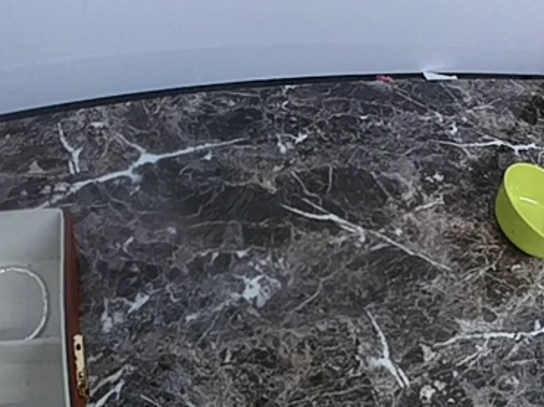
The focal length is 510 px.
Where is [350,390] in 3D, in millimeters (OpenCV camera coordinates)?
(58, 138, 354)

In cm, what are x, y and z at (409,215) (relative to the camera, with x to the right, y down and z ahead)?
(13.6, 1.1, 48.7)

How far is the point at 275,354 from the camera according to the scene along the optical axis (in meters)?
0.360

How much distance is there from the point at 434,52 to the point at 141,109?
1.416 feet

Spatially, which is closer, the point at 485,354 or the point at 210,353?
the point at 210,353

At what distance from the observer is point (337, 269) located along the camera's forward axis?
425 mm

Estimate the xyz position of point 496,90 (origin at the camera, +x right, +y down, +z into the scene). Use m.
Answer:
(0.344, -0.180, 0.717)

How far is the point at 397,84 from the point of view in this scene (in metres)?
0.643

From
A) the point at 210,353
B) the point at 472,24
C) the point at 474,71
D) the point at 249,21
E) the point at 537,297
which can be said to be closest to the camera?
the point at 210,353

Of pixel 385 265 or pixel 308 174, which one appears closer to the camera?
pixel 385 265

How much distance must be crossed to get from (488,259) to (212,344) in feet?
0.958

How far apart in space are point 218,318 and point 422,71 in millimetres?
519

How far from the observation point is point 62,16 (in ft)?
1.405

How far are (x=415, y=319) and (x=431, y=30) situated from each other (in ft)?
1.406

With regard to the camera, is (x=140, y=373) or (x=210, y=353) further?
(x=210, y=353)

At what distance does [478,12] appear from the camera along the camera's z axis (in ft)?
2.149

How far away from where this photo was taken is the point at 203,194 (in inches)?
17.51

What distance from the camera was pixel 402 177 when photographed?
52.2 cm

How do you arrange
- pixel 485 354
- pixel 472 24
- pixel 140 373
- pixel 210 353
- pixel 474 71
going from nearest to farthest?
pixel 140 373, pixel 210 353, pixel 485 354, pixel 472 24, pixel 474 71

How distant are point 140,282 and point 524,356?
341 millimetres

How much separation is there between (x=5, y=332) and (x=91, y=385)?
74 mm

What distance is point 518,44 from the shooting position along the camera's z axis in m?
0.757

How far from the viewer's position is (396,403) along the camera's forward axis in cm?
35.4
